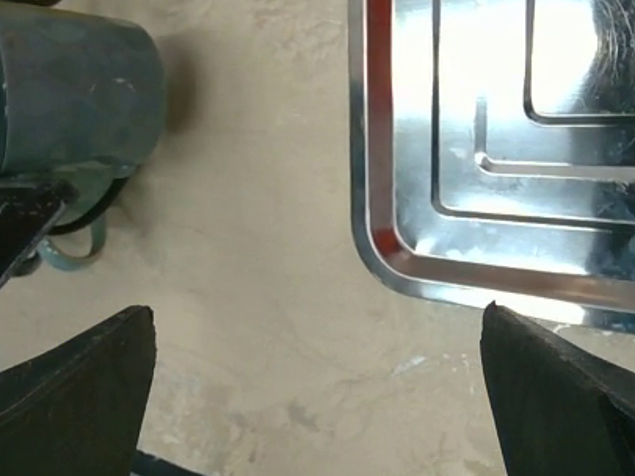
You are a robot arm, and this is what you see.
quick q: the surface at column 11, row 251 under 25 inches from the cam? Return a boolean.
true
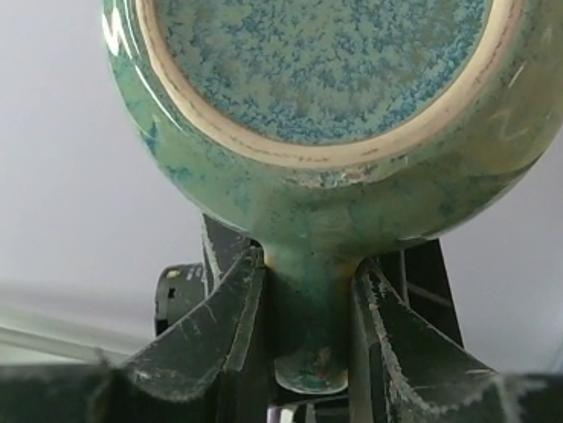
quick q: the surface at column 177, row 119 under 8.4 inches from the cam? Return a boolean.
true
